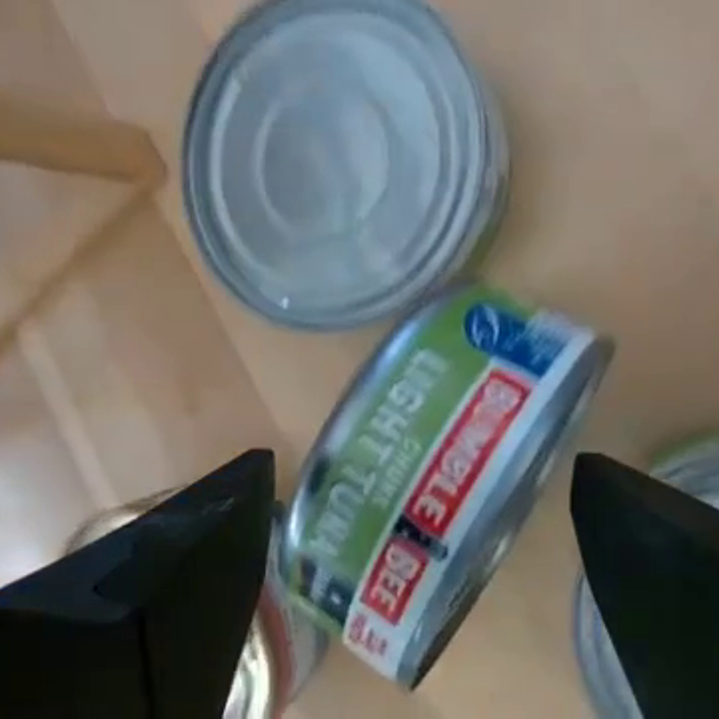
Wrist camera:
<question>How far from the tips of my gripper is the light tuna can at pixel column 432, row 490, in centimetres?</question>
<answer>0.3 centimetres</answer>
